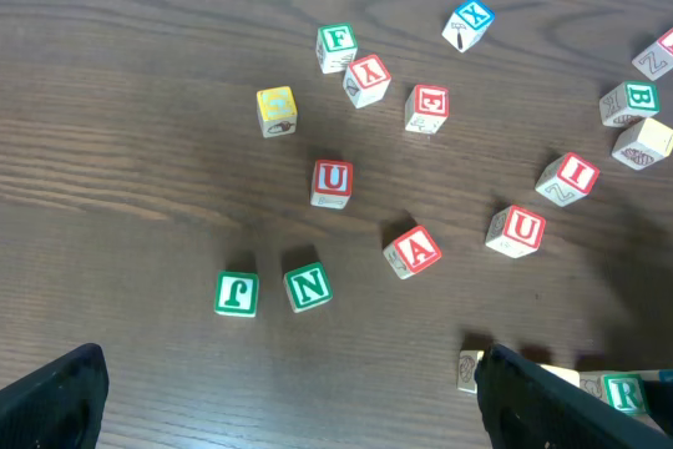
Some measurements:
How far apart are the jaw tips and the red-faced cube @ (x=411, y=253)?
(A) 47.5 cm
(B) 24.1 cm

(B)

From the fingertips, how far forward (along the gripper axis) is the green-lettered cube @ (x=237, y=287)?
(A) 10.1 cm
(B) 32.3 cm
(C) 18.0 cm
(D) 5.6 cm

(C)

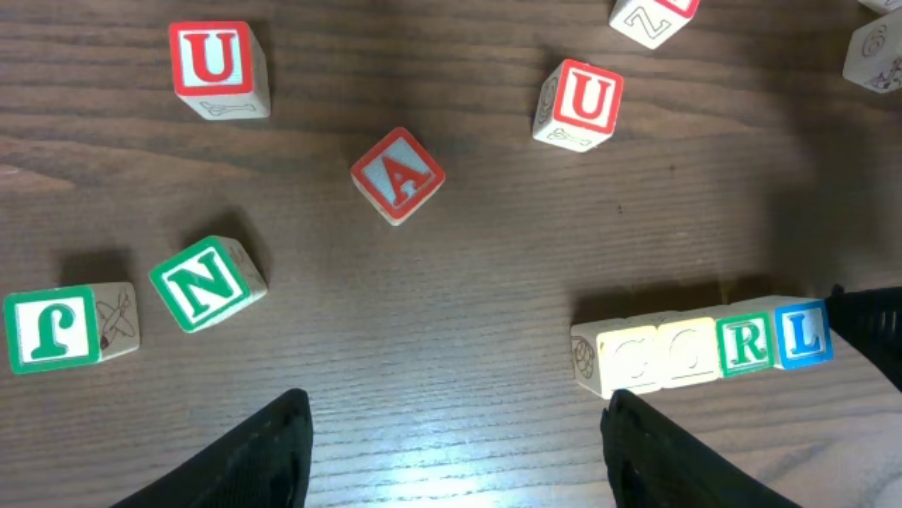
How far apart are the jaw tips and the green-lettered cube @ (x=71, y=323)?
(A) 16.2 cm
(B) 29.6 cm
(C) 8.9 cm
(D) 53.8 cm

(A)

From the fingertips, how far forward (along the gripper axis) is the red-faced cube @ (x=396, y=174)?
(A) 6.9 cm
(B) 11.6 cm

(B)

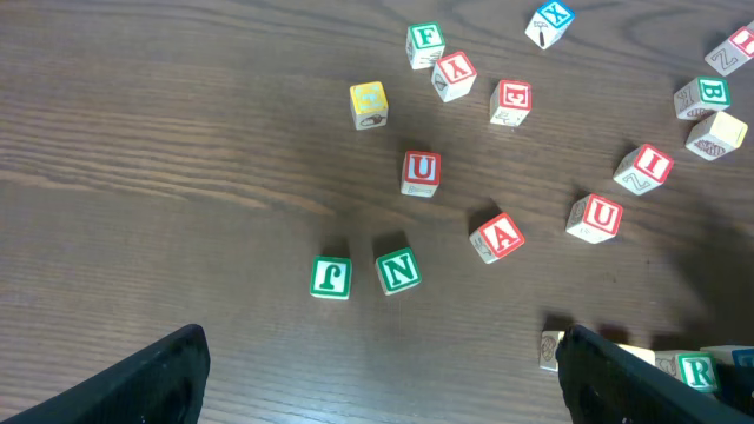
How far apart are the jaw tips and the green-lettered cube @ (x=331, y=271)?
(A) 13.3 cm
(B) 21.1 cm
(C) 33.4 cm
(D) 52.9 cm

(B)

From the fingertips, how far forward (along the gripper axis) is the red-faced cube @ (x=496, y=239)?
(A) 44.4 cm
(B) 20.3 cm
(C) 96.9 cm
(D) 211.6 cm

(B)

